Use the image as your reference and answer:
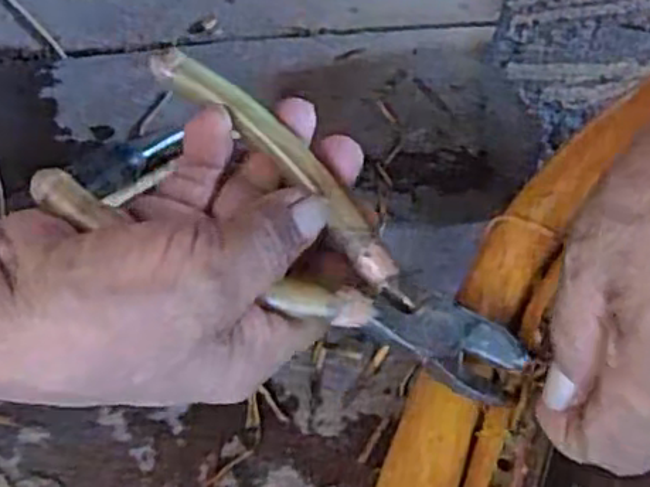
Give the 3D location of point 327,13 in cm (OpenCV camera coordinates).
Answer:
(0.1, -11.7, 43.5)

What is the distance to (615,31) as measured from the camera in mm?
367

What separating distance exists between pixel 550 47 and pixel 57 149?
214 millimetres

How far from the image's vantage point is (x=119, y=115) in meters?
0.38

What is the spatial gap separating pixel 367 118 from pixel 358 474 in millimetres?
165

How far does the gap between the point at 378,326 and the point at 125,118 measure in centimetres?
16.9

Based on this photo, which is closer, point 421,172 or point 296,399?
point 296,399

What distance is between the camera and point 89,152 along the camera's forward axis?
0.37 m

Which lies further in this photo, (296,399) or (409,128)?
(409,128)

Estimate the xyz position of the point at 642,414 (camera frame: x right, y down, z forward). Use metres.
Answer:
(0.082, 0.044, 0.221)

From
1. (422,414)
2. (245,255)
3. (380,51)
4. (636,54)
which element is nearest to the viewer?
(245,255)

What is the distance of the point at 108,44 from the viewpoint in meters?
0.41

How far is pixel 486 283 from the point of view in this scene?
0.31m

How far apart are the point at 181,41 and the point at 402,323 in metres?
0.21

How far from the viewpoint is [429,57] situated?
1.365 ft

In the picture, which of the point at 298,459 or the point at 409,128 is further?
the point at 409,128

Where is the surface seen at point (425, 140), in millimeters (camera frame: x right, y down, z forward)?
(46, -47, 388)

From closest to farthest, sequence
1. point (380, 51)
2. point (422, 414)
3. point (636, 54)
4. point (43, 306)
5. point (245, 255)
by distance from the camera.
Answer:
point (43, 306), point (245, 255), point (422, 414), point (636, 54), point (380, 51)

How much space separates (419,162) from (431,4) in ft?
0.36

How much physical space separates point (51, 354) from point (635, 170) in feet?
0.52

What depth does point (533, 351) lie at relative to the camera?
11.40 inches

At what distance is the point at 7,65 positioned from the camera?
39.7 cm

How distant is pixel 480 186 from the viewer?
1.231 feet
